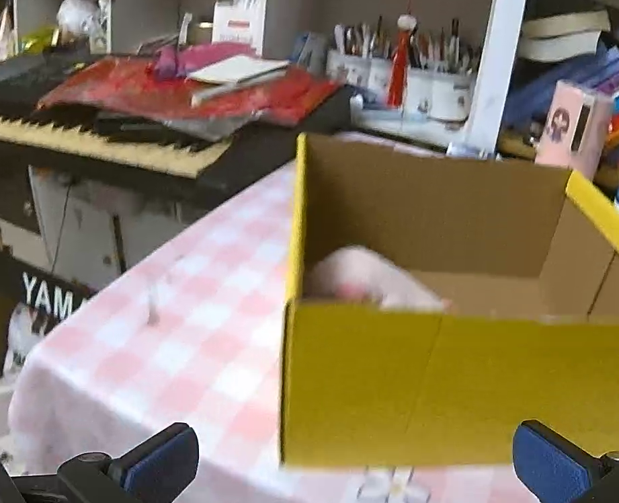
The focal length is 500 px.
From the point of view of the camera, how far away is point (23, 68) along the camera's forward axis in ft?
3.074

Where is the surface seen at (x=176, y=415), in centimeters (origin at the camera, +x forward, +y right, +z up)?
(28.8, -8.3, -9.8)

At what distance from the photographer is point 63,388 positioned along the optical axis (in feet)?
1.020

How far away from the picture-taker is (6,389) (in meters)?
0.989

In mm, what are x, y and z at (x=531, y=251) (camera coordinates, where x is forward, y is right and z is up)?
(426, 201, 3)

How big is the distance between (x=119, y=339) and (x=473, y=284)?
299mm

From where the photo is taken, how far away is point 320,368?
0.713ft

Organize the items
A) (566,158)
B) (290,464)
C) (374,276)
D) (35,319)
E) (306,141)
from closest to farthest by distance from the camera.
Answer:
(290,464)
(374,276)
(306,141)
(566,158)
(35,319)

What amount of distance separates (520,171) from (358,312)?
260mm

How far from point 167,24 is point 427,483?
1.169m

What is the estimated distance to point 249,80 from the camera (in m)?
0.713

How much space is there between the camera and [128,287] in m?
0.395

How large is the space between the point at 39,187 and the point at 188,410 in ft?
4.168

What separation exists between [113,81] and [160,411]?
61.9 centimetres

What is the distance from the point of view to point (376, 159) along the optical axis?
0.386 m

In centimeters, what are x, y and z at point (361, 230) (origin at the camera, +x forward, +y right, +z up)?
(41.7, 4.3, 1.8)

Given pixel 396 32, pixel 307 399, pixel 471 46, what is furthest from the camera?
pixel 396 32

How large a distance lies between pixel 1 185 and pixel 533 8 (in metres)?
2.005

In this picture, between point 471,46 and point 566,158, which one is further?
point 471,46

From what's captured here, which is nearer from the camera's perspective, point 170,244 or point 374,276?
point 374,276

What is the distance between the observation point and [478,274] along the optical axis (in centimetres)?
44.1

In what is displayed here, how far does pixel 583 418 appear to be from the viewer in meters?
0.241

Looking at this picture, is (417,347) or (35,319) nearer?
(417,347)
